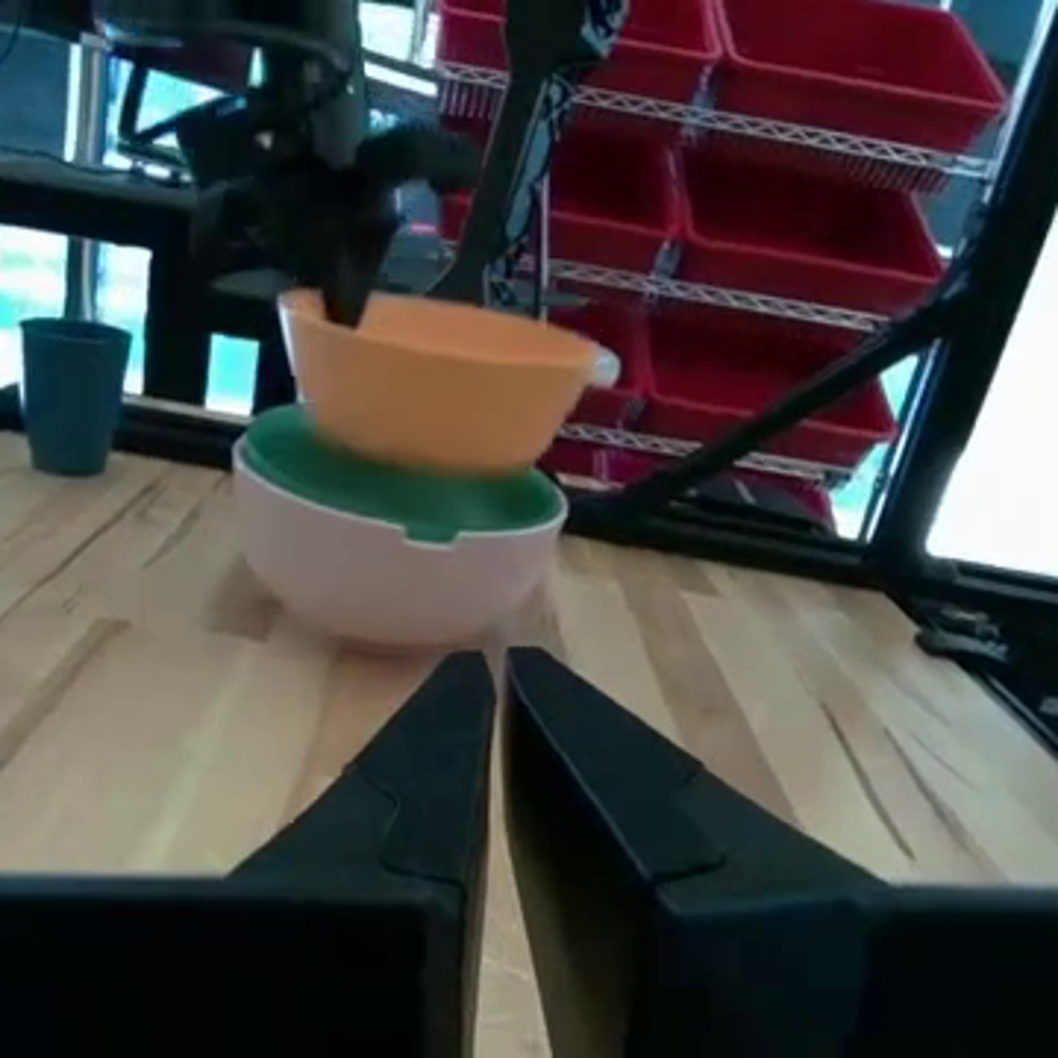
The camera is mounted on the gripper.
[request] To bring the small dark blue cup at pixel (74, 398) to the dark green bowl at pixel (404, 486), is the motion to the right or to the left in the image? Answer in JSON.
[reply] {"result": "right"}
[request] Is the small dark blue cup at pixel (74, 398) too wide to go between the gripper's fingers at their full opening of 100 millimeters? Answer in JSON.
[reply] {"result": false}
